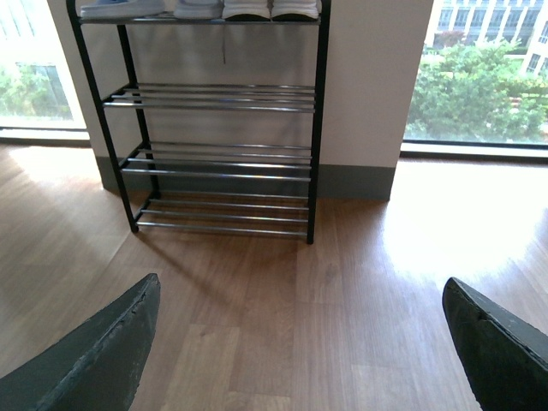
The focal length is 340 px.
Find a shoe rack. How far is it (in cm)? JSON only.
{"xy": [241, 210], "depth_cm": 105.8}
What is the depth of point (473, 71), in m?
1.22
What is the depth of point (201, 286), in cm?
78.7
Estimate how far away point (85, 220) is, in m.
1.00
